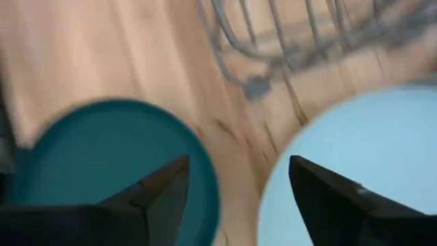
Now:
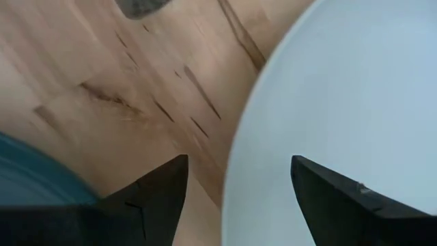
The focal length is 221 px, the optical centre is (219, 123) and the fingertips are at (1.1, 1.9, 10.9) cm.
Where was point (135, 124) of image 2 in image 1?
[234, 145]
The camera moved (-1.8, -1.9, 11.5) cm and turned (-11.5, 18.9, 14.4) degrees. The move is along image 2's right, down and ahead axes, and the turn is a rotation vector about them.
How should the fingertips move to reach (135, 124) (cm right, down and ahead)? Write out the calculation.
Same point in image 1: (234, 145)
Lens distortion: small
Corrected for the turn = (234, 145) rotated by (11.5, -18.9, -14.4) degrees = (160, 105)
Shift in x = 160 - 135 = 25 px
Pixels from centre = 160 - 219 = -59 px
Depth = (focal length * move right - pixels from centre * move ahead) / shift = (221 * (-1.8) - (-59) * 11.5) / 25 = (-397.8 - (-678.5)) / 25 = 280.7 / 25 = 11.2 cm
Right of the camera = (x - centre x) * depth / focal length = (135 - 219) * 11.2 / 221 = -4.3 cm
Down from the camera = (y - centre y) * depth / focal length = (124 - 123) * 11.2 / 221 = 0.1 cm
From the fingertips = (right, down, depth) - fingertips = (-4.3, 0.1, 11.2) - (1.1, 1.9, 10.9) = (-5.4, -1.8, 0.3) cm
Would the fingertips close on that exact spot? no
